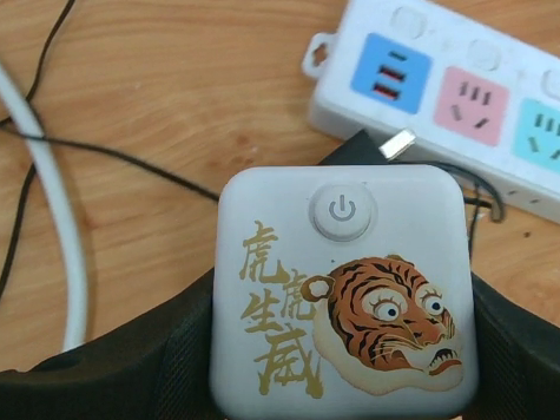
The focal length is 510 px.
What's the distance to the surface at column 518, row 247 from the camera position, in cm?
25.1
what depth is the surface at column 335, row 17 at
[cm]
27.6
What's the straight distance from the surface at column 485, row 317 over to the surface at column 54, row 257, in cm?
19.0
